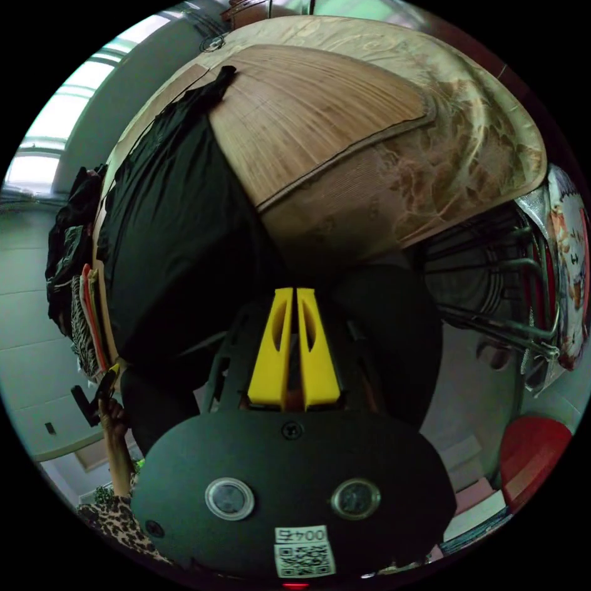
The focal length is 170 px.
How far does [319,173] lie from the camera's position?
145 millimetres

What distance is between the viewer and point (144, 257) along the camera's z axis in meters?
0.249

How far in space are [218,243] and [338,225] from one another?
5.47 inches

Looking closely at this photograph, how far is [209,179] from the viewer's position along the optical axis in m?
0.188

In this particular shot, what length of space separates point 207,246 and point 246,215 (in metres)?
0.062

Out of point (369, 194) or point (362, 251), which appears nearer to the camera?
point (369, 194)

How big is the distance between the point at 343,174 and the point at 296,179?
4.7 centimetres

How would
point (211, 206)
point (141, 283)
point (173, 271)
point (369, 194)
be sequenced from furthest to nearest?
point (141, 283) → point (173, 271) → point (211, 206) → point (369, 194)

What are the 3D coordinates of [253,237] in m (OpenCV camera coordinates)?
(-0.046, -0.063, 0.181)

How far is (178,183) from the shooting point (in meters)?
0.215

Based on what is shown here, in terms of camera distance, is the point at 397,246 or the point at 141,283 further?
the point at 141,283

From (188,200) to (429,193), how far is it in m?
0.324

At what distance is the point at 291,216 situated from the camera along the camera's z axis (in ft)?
0.565

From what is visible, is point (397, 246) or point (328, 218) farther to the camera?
point (397, 246)

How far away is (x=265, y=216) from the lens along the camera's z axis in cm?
17.1

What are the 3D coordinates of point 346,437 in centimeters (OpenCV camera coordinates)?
(1.5, 4.3, 4.1)

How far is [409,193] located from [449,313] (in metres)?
0.459

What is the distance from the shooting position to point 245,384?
0.200 feet

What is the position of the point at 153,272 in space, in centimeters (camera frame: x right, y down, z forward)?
(-23.9, -3.9, 23.5)

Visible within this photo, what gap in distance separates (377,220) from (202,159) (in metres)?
0.268

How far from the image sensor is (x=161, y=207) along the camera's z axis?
231 mm

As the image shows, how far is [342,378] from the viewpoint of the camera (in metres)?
0.063

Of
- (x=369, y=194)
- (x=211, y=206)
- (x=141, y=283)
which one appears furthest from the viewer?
(x=141, y=283)
